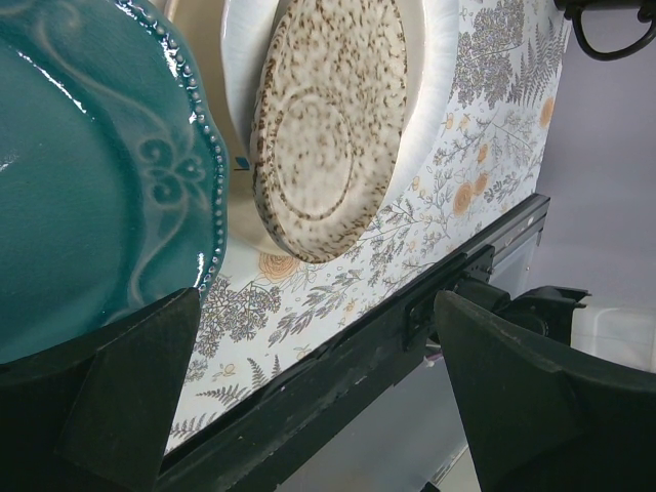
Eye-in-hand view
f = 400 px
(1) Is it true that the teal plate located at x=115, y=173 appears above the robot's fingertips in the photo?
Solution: yes
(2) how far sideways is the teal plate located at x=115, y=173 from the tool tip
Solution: left: 7 cm
